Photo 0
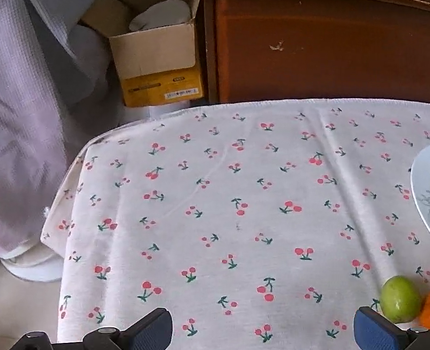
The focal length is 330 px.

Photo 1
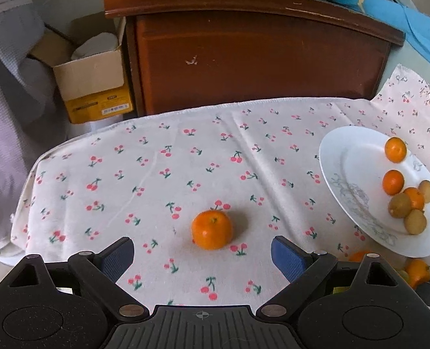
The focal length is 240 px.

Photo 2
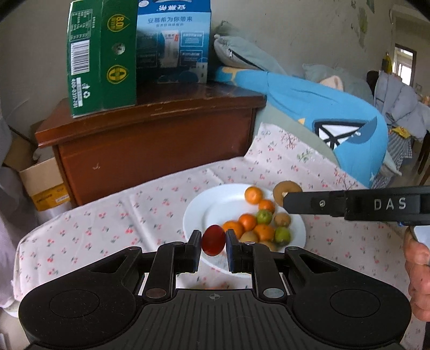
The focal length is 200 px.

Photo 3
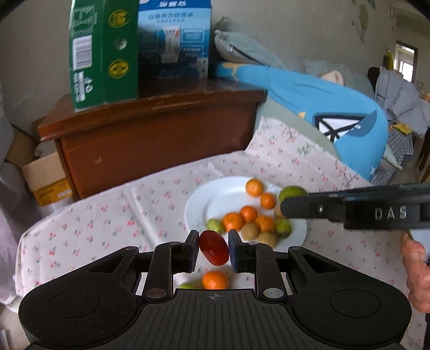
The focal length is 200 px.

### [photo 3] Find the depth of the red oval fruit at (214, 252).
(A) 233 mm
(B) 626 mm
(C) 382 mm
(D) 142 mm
D

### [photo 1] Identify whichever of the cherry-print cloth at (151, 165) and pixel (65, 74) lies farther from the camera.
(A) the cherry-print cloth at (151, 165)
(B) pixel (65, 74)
B

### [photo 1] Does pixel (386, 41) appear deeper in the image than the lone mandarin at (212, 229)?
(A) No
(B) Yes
B

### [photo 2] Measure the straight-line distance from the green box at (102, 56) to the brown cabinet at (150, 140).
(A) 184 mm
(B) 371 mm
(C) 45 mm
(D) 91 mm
A

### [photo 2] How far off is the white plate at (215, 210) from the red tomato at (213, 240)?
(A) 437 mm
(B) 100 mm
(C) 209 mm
C

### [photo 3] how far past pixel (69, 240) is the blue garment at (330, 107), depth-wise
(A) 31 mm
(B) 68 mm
B

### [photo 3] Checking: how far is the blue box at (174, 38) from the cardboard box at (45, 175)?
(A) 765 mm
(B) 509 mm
B

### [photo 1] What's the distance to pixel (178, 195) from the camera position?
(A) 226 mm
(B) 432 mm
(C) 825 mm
A

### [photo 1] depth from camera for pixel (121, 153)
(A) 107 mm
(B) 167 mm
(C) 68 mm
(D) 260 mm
D

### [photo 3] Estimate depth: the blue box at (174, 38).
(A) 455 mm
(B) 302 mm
A

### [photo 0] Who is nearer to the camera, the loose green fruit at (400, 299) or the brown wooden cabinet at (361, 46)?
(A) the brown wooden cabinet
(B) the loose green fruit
B

